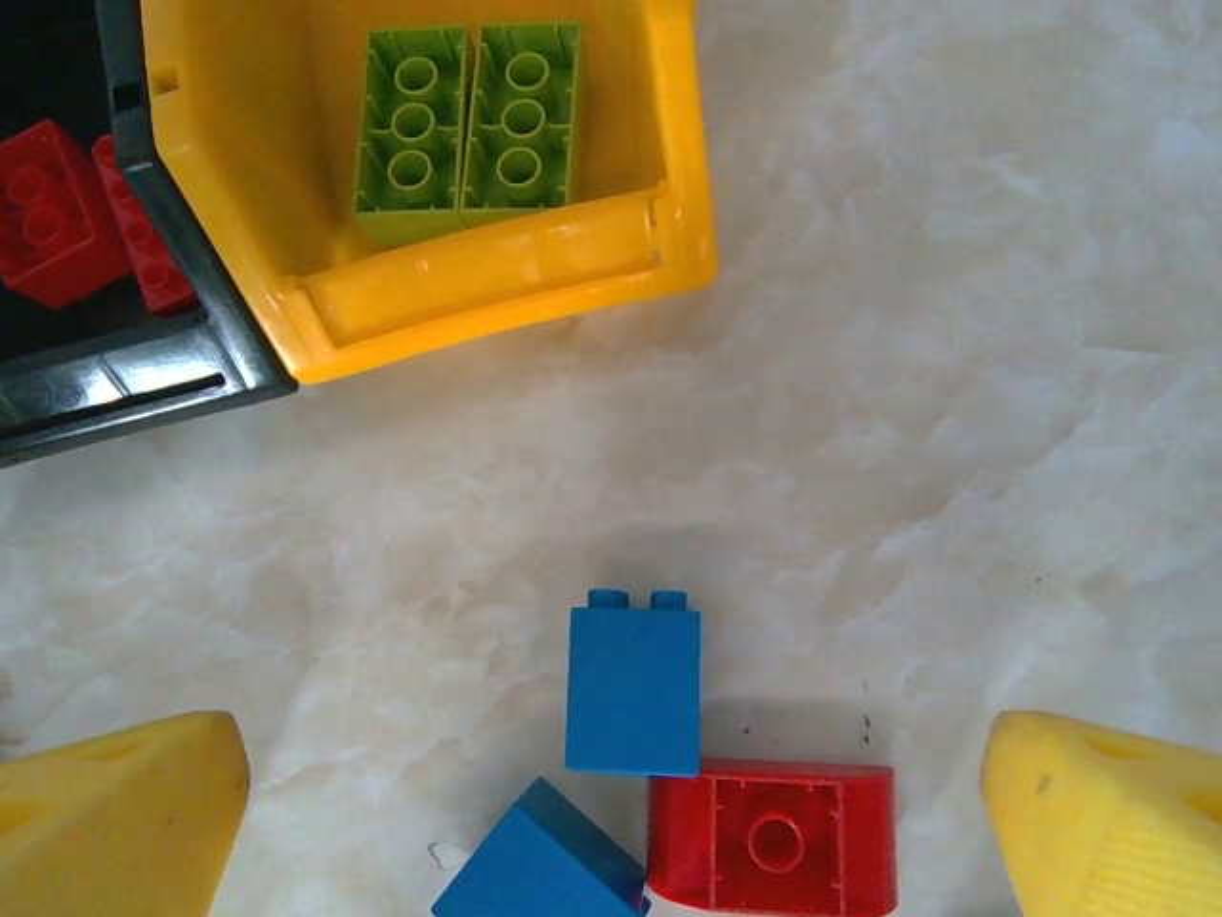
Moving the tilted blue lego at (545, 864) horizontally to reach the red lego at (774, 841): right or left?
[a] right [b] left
[a]
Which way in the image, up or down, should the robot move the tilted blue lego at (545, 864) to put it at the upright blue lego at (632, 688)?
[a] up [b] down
[a]
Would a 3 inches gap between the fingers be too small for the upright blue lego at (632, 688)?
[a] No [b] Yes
[a]
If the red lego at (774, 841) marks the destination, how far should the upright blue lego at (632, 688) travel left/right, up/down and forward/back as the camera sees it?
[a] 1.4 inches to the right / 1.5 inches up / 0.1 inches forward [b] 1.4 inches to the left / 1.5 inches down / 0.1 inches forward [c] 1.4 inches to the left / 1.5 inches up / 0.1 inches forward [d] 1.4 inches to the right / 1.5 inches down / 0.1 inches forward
[d]
